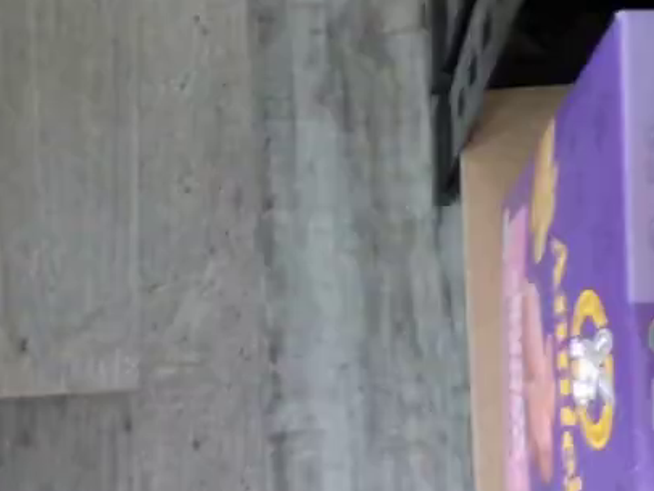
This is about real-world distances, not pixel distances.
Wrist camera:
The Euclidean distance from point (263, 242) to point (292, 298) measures 30 mm.
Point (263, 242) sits 460 mm from the camera.
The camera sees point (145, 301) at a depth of 455 mm.
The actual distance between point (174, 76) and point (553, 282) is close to 277 mm.
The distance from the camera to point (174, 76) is 474 mm.
